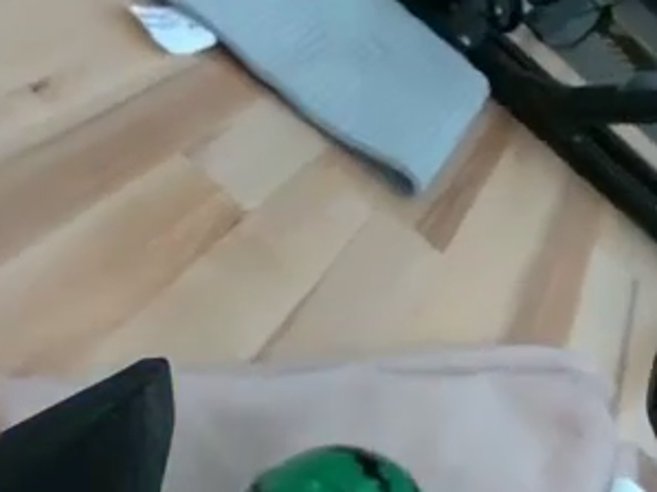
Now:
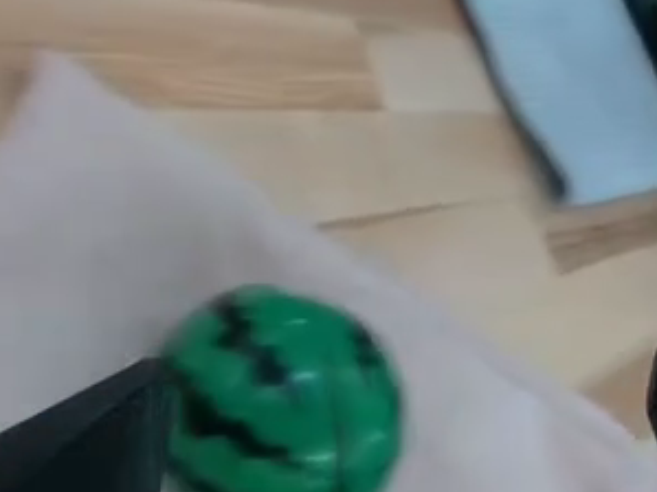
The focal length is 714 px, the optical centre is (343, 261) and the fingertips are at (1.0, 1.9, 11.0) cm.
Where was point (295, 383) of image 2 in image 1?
out of view
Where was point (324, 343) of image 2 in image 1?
[341, 488]
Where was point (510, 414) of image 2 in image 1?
[474, 399]
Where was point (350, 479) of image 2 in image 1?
out of view
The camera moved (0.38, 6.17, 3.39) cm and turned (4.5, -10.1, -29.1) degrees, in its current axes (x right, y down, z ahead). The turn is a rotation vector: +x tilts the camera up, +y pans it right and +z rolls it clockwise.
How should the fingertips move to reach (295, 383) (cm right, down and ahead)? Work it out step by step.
Same point in image 1: out of view, so can't triangulate
Depth by eye ≈ 14.8 cm
Right of the camera = (x − centre x) × depth ÷ focal length = (295 − 343) × 14.8 ÷ 714 = -1.0 cm
Down from the camera = (y − centre y) × depth ÷ focal length = (383 − 261) × 14.8 ÷ 714 = 2.5 cm
Offset = (right, down, depth) − fingertips = (-1.0, 2.5, 14.8) − (1.0, 1.9, 11.0) = (-2.0, 0.6, 3.8) cm
Between the fingers? no
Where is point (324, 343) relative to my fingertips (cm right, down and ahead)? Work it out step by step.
Same point in image 1: (341, 488)
Lens distortion: small
With the camera's turn undone = (341, 488) rotated by (-4.5, 10.1, 29.1) degrees = (336, 550)
Shift in y = 550 − 343 = 207 px
Pixels from centre = 550 − 261 = 289 px
Depth = (focal length × move down − pixels from centre × move ahead) ÷ shift = (714 × 6.17 − 289 × 3.39) ÷ 207 = (4405.38 − 979.71) ÷ 207 = 3425.67 ÷ 207 = 16.5 cm
Right of the camera = (x − centre x) × depth ÷ focal length = (324 − 343) × 16.5 ÷ 714 = -0.4 cm
Down from the camera = (y − centre y) × depth ÷ focal length = (343 − 261) × 16.5 ÷ 714 = 1.9 cm
Offset = (right, down, depth) − fingertips = (-0.4, 1.9, 16.5) − (1.0, 1.9, 11.0) = (-1.4, 0.0, 5.5) cm
Between the fingers? no
